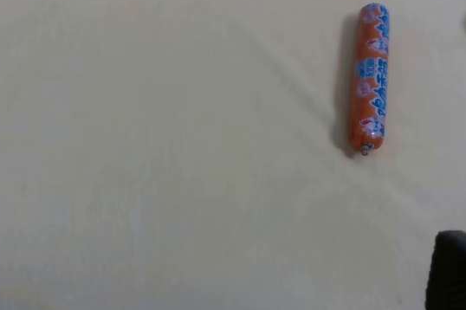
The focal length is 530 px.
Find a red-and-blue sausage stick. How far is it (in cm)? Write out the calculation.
Pixel: (373, 75)
Edges: (353, 77), (387, 79)
Apparent size = sqrt((387 - 353)^2 + (79 - 77)^2) = 34 px
True size: about 2.7 cm
Depth = focal length * true size / apparent size = 530 * 2.7 / 34 = 42.1 cm
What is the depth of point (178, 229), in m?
0.385
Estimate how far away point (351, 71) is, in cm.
47.2
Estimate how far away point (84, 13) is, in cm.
50.2
